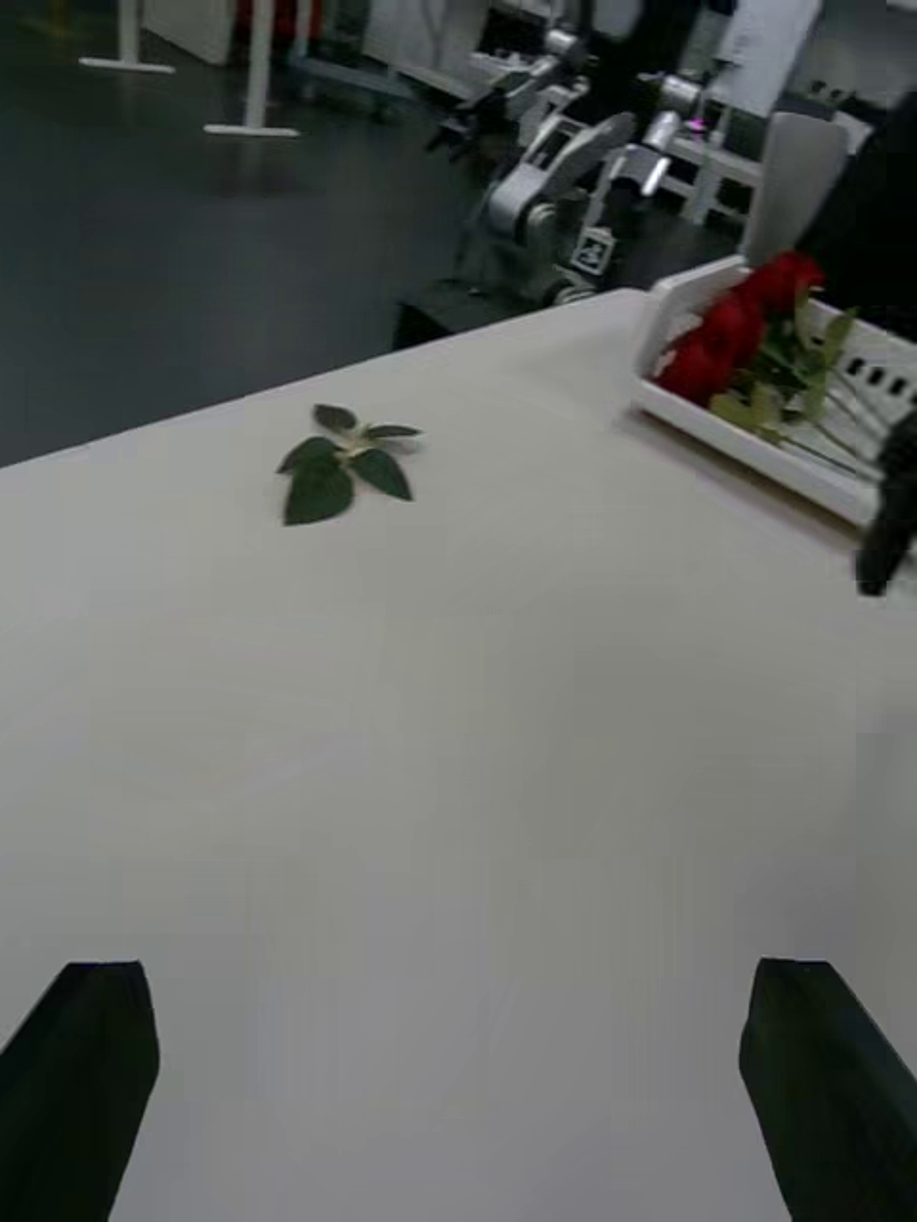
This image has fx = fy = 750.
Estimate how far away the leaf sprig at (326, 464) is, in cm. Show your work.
Real span: about 8.5 cm
Opposite edges: (281, 464), (398, 464)
Span in the image = 398 - 281 = 117 px
Distance = focal length * real span / span in the image = 750 * 8.5 / 117 = 54.5 cm
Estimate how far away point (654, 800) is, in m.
0.397
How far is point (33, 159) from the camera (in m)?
3.063
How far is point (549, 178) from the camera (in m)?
2.014
